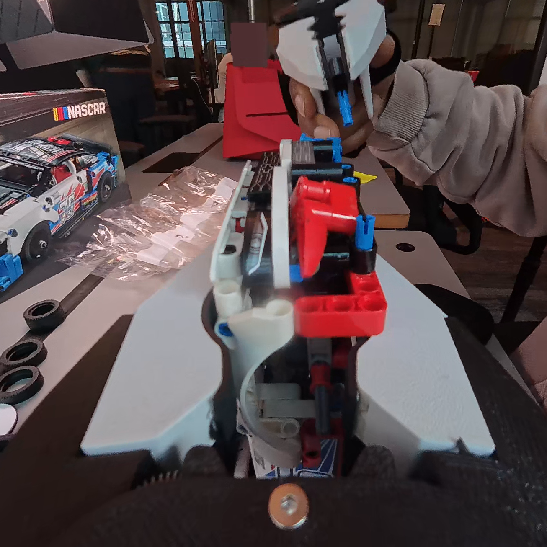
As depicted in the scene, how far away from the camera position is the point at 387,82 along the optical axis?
0.287 m

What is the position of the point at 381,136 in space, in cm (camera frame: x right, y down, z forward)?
(11.2, -13.9, 33.7)

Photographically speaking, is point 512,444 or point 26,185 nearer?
point 512,444

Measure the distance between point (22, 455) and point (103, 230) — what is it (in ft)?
1.945

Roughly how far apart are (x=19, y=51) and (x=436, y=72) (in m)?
0.598

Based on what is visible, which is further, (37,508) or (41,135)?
(41,135)

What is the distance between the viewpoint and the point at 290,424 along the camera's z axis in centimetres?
11.1

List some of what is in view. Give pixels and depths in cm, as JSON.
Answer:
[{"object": "car chassis", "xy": [302, 264], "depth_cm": 8.6}, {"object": "blue pin", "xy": [345, 106], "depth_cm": 17.1}]

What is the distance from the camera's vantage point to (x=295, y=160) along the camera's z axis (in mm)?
113

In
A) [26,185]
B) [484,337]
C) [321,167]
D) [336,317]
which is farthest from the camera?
[26,185]

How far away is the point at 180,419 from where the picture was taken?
0.220 feet

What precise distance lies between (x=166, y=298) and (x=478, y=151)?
39.1cm

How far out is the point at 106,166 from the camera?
0.622 meters

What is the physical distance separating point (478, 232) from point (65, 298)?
4.104ft

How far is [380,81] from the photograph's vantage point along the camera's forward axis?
273 millimetres

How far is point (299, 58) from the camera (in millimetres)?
184

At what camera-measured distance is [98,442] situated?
6.4 cm

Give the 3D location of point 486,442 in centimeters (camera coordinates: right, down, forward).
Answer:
(4.0, 3.1, 6.1)
